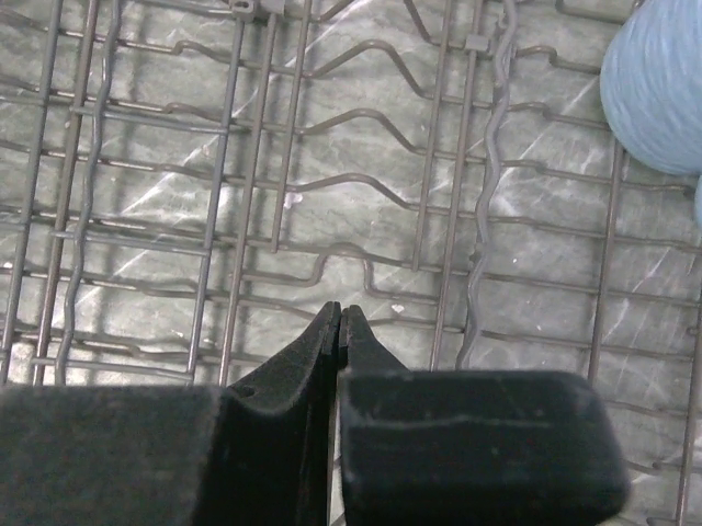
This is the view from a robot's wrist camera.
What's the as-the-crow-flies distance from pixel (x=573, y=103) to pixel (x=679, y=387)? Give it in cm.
16.2
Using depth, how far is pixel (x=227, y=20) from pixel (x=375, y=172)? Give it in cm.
10.6
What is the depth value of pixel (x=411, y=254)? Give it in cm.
21.8
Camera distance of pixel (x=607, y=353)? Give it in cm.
22.6
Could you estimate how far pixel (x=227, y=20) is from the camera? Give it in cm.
21.3
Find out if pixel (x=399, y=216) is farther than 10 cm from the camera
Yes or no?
Yes.
